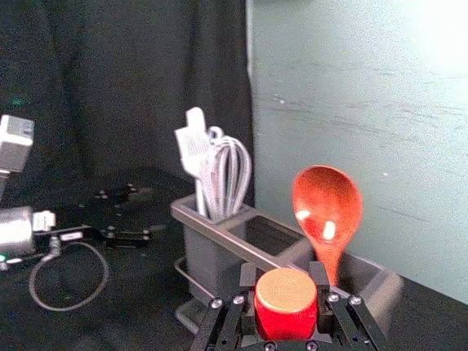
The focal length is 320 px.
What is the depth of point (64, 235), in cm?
39.0
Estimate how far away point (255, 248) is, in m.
0.278
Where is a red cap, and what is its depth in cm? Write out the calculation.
Pixel: (286, 303)
Edges: (254, 304), (317, 304)
Size in pixels = 317 - 254 = 63 px
True size ≈ 2.4 cm
Distance = focal length × true size / size in pixels = 320 × 2.4 / 63 = 12.2 cm
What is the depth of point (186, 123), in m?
0.940
